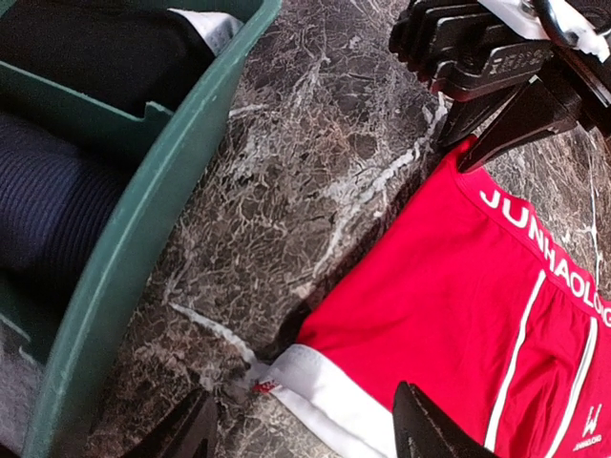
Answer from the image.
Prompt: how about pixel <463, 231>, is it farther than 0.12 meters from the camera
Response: yes

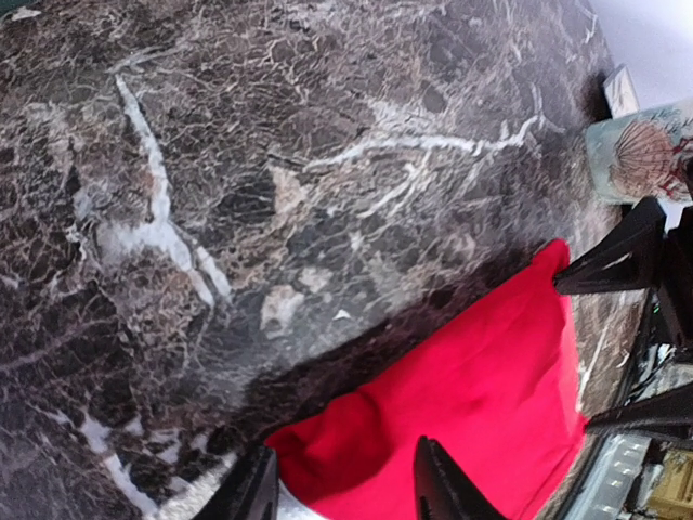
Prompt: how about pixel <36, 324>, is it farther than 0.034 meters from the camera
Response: yes

